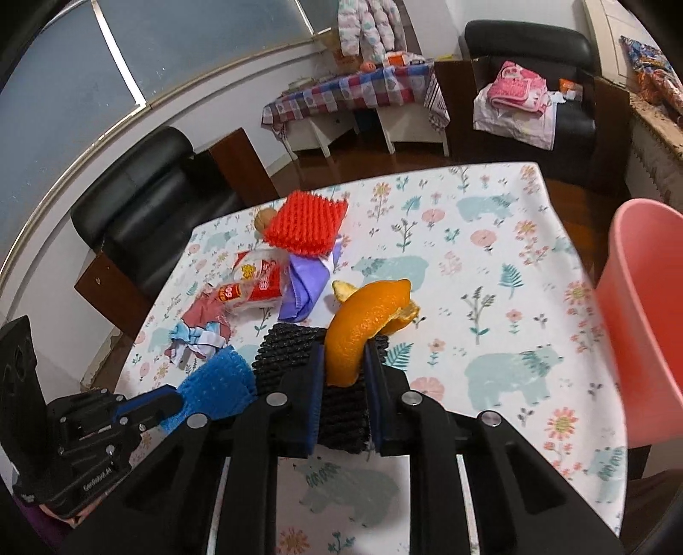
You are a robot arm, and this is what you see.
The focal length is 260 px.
[request] Given 6 cm, is the surface at (371, 303) nearer the camera than that?
[reply] no
[request] What's the camera's distance to the curled orange peel at pixel (363, 325)? Reply in plain English.
[reply] About 12 cm.
[request] Could you work out the distance between the surface at (371, 303) and the curled orange peel at pixel (363, 325)? Reply in plain English.
[reply] About 1 cm apart.
